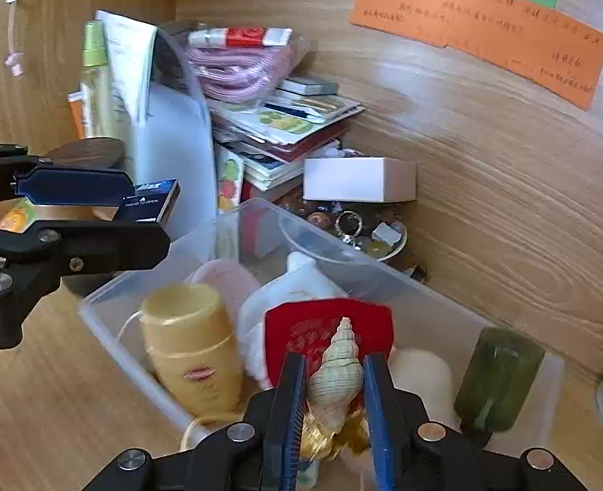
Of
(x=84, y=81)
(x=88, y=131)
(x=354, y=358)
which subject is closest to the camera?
(x=354, y=358)

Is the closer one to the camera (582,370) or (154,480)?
(154,480)

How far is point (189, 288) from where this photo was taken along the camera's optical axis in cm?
15.7

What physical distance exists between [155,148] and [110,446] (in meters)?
0.256

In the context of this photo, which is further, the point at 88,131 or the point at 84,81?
the point at 88,131

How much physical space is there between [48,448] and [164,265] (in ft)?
0.516

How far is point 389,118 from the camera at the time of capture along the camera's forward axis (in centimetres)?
29.3

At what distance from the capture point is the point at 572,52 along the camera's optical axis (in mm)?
171

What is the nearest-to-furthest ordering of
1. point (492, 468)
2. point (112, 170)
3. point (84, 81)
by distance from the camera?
1. point (492, 468)
2. point (112, 170)
3. point (84, 81)

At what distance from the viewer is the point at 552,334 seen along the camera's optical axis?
0.883 ft

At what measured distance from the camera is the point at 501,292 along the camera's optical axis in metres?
0.291

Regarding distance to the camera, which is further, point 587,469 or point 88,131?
point 88,131

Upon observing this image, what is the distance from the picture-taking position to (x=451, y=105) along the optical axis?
253 mm

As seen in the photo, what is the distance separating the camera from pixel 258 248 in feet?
0.999

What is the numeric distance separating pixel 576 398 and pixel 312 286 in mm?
262

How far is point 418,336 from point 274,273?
0.134 metres

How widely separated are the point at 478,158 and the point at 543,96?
7.8cm

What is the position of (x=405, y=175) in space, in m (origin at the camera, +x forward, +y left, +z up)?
(0.280, -0.084, 0.058)

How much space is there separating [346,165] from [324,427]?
194 millimetres

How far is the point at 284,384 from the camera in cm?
9.9

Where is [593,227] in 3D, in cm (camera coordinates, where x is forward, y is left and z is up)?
(21.4, -23.1, 2.0)

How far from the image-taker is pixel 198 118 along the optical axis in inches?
9.61

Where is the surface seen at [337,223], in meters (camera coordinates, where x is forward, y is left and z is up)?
(0.278, -0.028, 0.017)
